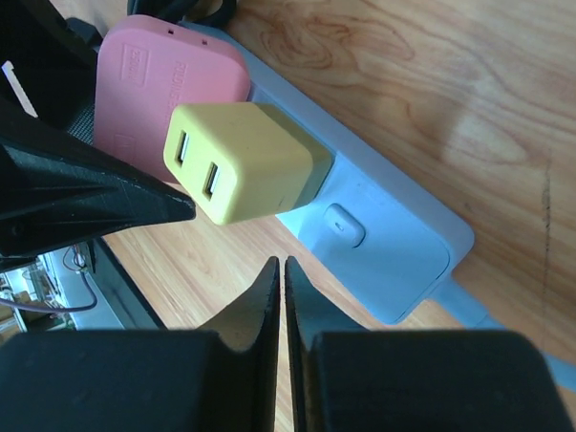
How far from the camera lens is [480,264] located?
136 mm

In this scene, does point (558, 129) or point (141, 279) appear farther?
point (141, 279)

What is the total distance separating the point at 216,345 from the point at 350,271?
109mm

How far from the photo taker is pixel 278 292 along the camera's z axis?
0.10 metres

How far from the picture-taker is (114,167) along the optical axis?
14.3 cm

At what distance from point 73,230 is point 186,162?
0.253 feet

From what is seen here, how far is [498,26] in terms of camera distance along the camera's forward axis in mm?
109

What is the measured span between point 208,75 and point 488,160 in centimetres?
10.4

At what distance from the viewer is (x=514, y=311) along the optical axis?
0.434ft

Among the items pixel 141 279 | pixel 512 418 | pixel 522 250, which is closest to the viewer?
pixel 512 418

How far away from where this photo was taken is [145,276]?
0.44m

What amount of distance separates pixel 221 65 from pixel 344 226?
2.97 inches

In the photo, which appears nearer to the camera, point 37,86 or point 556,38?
point 556,38

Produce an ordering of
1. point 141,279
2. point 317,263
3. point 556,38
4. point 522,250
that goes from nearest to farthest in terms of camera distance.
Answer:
point 556,38 → point 522,250 → point 317,263 → point 141,279

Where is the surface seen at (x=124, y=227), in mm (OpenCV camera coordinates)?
(-74, 5, 166)

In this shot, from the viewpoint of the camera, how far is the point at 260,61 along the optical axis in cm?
17.3

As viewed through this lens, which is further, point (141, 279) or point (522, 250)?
point (141, 279)

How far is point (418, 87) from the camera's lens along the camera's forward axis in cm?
13.2

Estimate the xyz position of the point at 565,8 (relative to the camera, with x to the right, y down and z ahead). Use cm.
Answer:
(7.3, -5.5, 9.7)

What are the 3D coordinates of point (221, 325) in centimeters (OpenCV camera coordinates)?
(-1.5, 2.4, 8.0)

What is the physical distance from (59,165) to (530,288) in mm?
174

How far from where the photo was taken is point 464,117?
124 millimetres

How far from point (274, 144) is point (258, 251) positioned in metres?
0.13
